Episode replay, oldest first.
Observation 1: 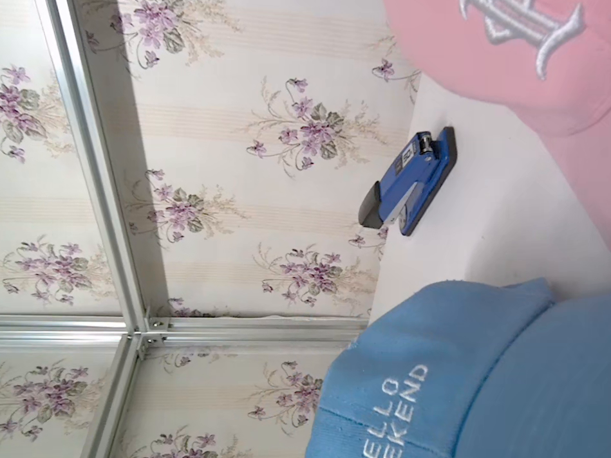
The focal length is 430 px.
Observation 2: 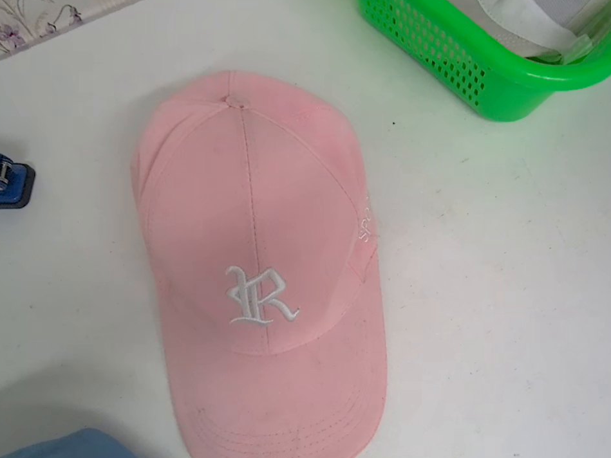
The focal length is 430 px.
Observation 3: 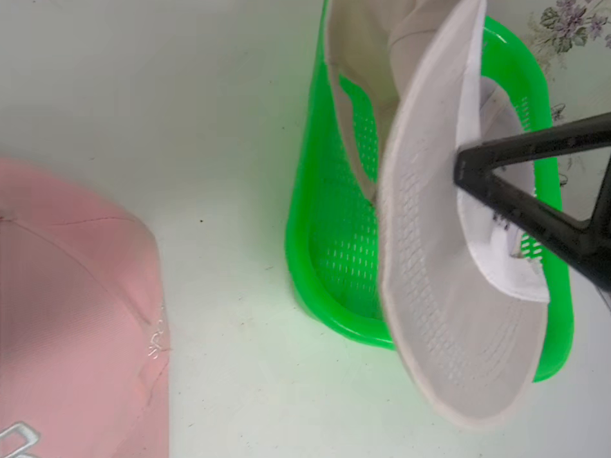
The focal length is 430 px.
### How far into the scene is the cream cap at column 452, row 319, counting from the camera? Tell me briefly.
Approximately 19.5 cm.

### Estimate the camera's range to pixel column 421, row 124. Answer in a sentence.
It's 16.5 cm away.

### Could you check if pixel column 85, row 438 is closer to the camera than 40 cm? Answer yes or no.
yes

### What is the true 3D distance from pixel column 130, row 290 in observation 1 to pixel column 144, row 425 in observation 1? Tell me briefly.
Roughly 18.3 cm.

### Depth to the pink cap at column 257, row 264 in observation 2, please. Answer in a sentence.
It's roughly 25.2 cm from the lens.

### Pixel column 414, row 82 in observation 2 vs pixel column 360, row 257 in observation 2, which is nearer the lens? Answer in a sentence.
That would be pixel column 360, row 257 in observation 2.

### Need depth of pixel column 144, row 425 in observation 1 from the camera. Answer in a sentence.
It's 61.7 cm away.

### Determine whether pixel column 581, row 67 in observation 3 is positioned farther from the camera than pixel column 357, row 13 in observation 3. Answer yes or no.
yes

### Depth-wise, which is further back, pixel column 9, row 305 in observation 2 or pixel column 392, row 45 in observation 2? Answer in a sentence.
It's pixel column 392, row 45 in observation 2.

